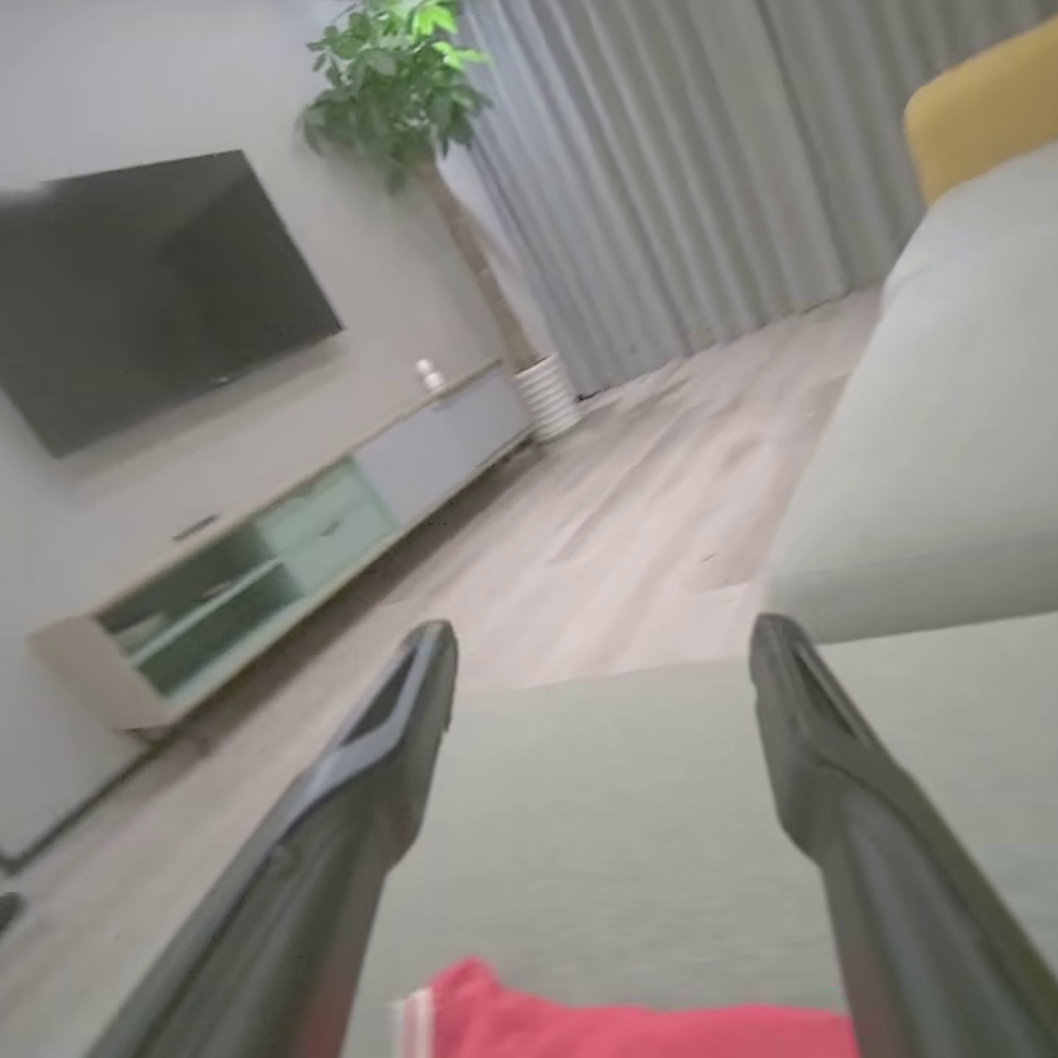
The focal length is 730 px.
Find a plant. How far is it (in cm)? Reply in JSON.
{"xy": [397, 107], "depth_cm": 312.3}
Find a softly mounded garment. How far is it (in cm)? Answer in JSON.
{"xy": [464, 1018], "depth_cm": 31.2}
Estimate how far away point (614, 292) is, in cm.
406.5
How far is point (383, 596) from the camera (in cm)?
263.4
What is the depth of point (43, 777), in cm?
192.5
